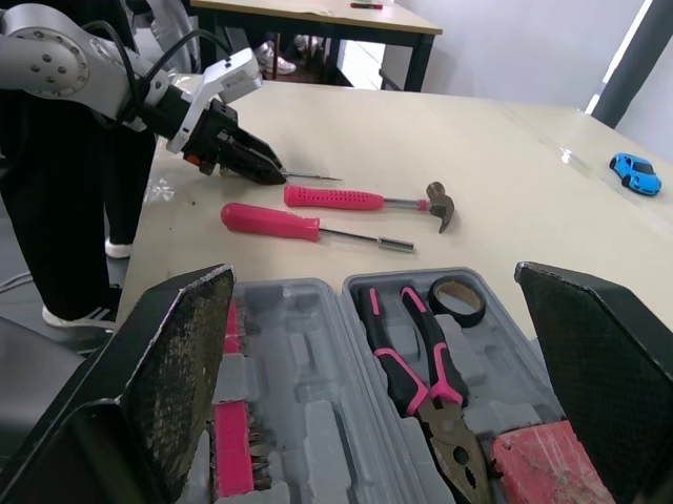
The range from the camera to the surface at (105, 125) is thirty-nine centimetres.
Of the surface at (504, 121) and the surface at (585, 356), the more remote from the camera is the surface at (504, 121).
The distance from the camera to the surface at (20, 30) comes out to thirty centimetres.
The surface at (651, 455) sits six centimetres from the camera.
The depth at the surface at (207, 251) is thirty-four centimetres.
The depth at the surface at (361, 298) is thirty centimetres.
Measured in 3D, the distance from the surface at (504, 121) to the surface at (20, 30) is sixty-eight centimetres.
